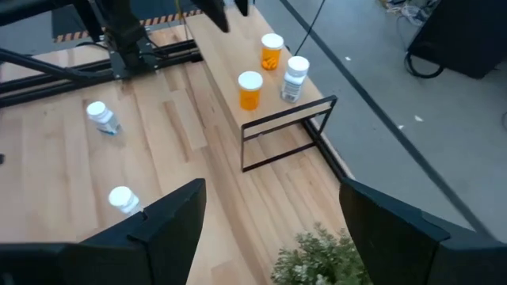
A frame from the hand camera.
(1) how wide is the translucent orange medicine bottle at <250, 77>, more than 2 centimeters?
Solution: Yes
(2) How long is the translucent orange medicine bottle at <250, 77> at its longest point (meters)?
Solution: It comes to about 0.07 meters.
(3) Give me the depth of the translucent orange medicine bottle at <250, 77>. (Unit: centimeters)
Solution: Estimated at 48 centimeters.
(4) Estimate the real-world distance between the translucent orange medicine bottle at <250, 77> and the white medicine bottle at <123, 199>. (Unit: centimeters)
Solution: About 33 centimeters, straight-line.
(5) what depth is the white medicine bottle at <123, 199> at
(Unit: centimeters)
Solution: About 48 centimeters.
